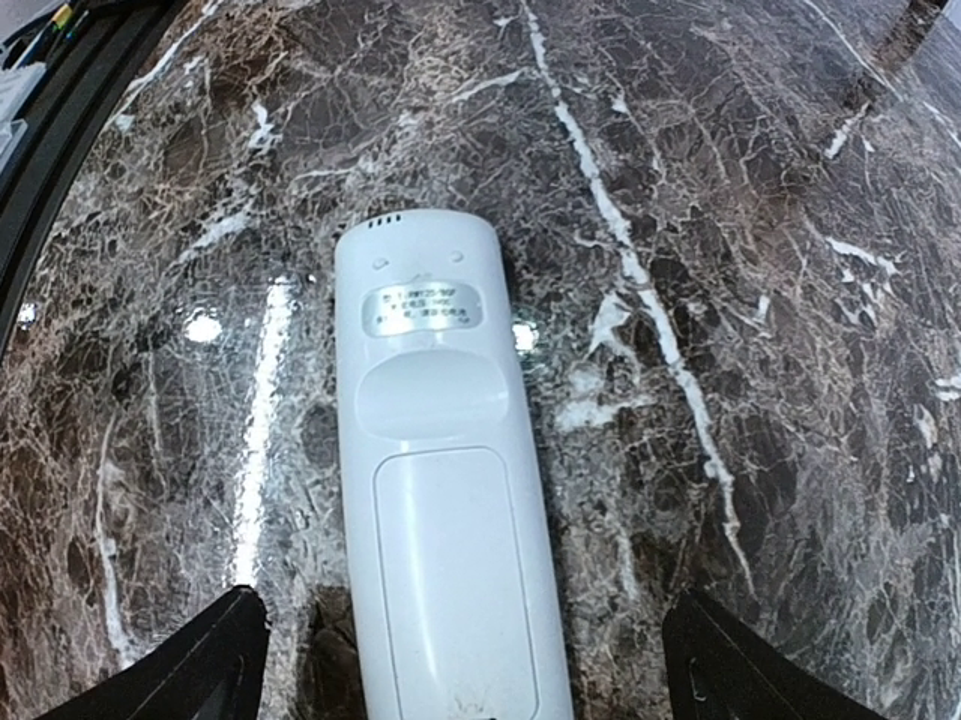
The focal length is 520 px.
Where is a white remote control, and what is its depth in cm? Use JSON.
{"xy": [448, 548], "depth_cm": 9.9}
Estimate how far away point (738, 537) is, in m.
0.12
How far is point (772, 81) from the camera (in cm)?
19.6
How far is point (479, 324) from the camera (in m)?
0.12
